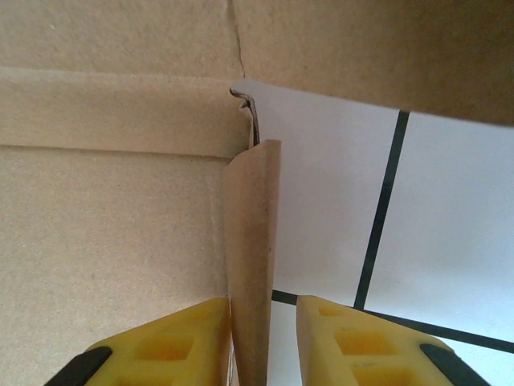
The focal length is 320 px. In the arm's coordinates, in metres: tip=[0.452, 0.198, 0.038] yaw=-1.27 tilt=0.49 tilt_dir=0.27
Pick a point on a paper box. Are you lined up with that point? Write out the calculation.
Paper box: at (124, 126)
Spot straight below the gripper: (262, 291)
Gap right in the image ≈ -0.046 m
Gap up in the image ≈ 0.060 m
Image right, in the arm's axes = (cos(yaw), sin(yaw)) = (cos(-1.27), sin(-1.27)) = (0.296, -0.955)
Image up, in the arm's axes = (-sin(yaw), cos(yaw)) = (0.955, 0.296)
Move = gap right × image right + gap up × image up = -0.046 × (0.296, -0.955) + 0.060 × (0.955, 0.296) = (0.044, 0.062) m
Goal = tip + move = (0.452, 0.198) + (0.044, 0.062) = (0.496, 0.260) m
Length of the move = √(0.044² + 0.062²) = 0.076 m
Lined up (within 0.02 m)? 0.076 ≥ 0.02, so no
